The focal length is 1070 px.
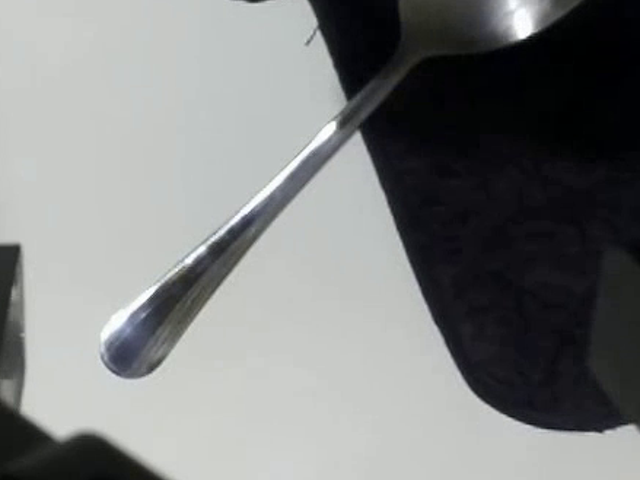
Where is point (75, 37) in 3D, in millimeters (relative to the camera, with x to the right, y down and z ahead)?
(-61, -51, 261)

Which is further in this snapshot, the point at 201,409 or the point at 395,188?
the point at 201,409

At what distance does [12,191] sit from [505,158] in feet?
0.42

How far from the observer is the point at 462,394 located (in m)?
0.33

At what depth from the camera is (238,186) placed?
0.939 ft

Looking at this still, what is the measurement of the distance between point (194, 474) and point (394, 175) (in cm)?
11.0

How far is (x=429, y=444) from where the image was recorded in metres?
0.33

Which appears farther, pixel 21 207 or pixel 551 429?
pixel 551 429

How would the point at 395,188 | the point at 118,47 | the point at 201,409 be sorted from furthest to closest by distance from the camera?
the point at 201,409 > the point at 395,188 > the point at 118,47

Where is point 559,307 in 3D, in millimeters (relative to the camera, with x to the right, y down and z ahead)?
(63, 17, 309)

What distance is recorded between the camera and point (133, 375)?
1.001 ft

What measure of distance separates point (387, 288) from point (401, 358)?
0.077 feet

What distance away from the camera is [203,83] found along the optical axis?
0.894ft

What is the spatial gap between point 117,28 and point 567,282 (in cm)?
13.8

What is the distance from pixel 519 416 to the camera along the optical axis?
325 millimetres

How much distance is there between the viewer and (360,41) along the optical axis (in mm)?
270

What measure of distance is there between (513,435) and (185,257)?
0.11 m

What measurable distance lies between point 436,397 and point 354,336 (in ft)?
0.11

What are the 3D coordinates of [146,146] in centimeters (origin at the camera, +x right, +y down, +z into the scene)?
(-4.5, -2.4, 27.7)

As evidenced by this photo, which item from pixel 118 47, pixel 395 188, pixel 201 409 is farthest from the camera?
pixel 201 409

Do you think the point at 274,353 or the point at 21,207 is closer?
the point at 21,207

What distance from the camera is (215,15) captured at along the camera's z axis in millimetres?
265

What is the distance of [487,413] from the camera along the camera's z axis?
33.2 cm
